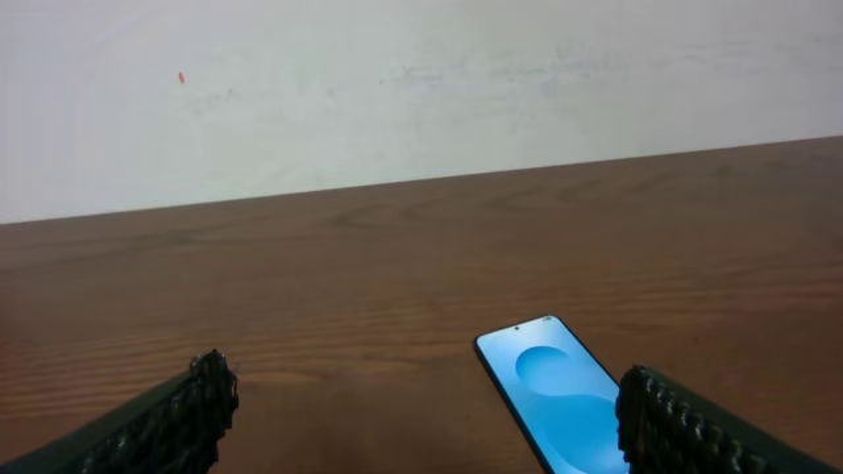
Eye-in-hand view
Report the distance the phone lies ahead of the fingertips along the gripper's heading. 14.4 cm
distance left right from fingers to the phone? right: 9.1 cm
